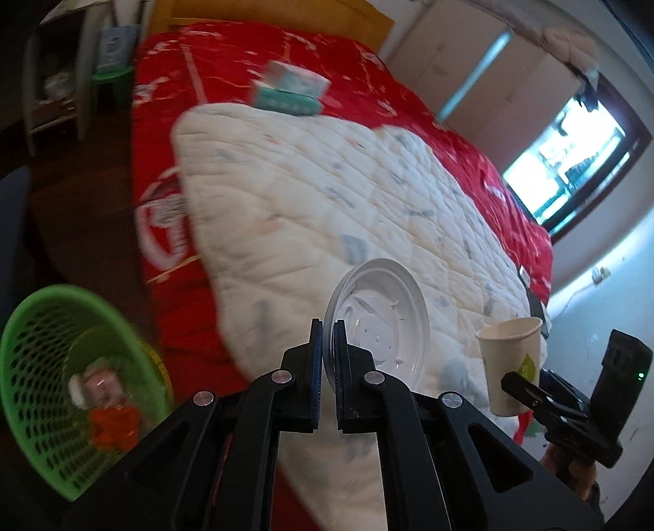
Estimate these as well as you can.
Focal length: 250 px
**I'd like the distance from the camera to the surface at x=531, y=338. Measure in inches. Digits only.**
5.7

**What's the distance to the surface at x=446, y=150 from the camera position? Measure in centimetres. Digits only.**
103.4

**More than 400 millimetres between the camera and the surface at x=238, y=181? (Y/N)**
N

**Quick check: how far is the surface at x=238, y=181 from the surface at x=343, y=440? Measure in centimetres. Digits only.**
28.0

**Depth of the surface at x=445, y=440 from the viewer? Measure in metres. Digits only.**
0.051

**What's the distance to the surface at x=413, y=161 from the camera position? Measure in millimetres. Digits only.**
631

